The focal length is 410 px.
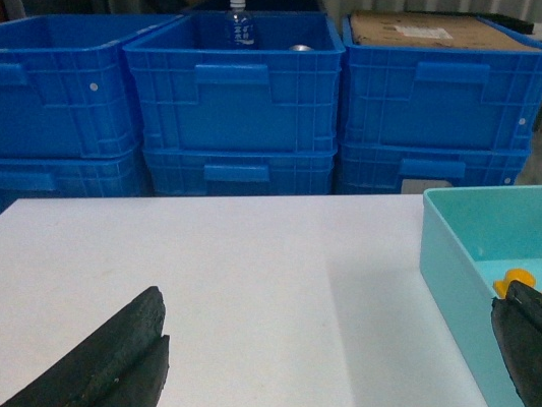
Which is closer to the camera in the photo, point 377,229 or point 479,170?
point 377,229

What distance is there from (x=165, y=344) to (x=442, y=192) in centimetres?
40.3

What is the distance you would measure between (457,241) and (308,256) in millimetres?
199

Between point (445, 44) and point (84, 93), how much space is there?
0.569 meters

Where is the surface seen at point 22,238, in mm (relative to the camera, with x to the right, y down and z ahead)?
(-326, 47, 570)

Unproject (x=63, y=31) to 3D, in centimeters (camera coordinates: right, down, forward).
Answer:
(-41.6, -34.8, 86.1)

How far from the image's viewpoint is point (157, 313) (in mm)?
99

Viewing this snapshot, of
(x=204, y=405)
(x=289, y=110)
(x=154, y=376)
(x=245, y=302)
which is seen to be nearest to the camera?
(x=154, y=376)

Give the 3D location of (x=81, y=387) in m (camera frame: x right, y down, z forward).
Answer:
(-0.032, 0.031, 0.072)

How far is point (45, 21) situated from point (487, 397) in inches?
37.90

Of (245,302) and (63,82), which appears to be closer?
(245,302)

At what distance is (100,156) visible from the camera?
63.5cm

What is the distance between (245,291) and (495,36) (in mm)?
654

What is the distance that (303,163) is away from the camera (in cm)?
66.2

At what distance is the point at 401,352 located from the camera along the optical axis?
383 millimetres

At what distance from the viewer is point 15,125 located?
622 millimetres

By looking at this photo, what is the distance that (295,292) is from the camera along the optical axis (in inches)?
18.17

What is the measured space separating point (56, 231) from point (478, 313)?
20.72 inches

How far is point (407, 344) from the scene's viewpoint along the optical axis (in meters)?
0.391

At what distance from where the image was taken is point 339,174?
72.7cm

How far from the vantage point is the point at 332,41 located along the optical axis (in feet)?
2.145

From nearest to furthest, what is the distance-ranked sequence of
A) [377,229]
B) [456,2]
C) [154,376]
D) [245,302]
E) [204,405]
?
[154,376]
[204,405]
[245,302]
[377,229]
[456,2]
